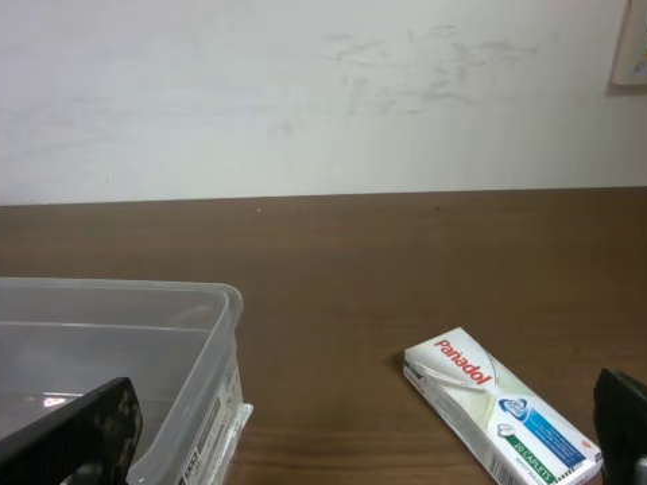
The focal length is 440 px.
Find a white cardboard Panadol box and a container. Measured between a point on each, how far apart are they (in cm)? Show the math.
White cardboard Panadol box: at (531, 449), depth ≈ 23.5 cm
Container: at (31, 338), depth ≈ 29.1 cm
Difference across the image ≈ 31.5 cm
Depth difference = 29.1 - 23.5 = 5.6 cm
Total distance = sqrt(difference across the image^2 + depth difference^2) = sqrt(31.5^2 + 5.6^2) = 32.0 cm
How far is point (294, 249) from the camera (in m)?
0.497
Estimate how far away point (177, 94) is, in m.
0.563
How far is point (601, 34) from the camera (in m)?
0.521
